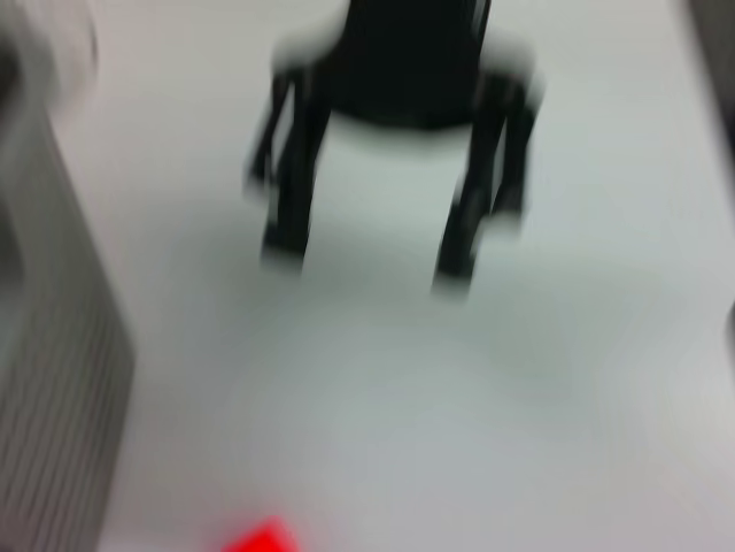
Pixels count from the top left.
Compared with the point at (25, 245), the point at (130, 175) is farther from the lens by 25.2 centimetres.
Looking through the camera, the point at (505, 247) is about 44.2 centimetres away.
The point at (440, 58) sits 24.1 centimetres from the camera.
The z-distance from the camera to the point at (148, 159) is 46.8 centimetres.
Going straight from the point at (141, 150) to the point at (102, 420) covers 22.7 centimetres.
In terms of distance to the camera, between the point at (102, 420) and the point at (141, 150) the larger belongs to the point at (141, 150).
